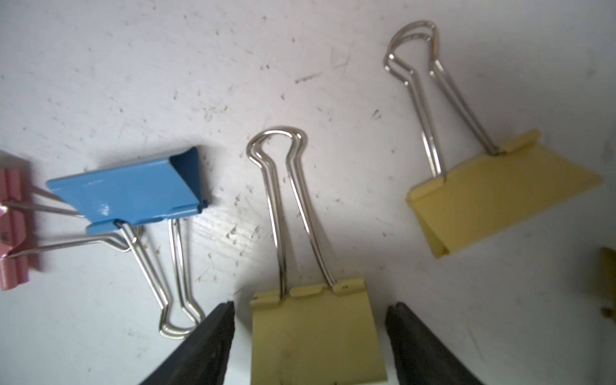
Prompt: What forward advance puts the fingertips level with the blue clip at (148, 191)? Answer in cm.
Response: ~1.1 centimeters

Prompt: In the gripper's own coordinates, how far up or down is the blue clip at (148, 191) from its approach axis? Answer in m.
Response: up 0.050 meters

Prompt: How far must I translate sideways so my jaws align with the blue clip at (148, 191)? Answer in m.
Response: left 0.063 meters

